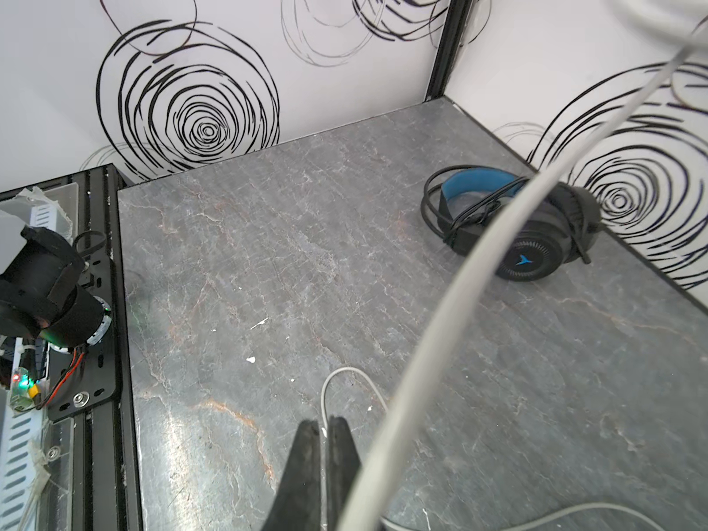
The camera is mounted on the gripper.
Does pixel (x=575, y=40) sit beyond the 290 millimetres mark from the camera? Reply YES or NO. YES
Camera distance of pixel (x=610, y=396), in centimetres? 37.6 centimetres
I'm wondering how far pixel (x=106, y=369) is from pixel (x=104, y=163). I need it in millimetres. 386 millimetres
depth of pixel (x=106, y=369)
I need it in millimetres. 314 millimetres
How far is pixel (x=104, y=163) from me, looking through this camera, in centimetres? 49.7 centimetres
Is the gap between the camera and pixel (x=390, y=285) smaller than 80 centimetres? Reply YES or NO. YES
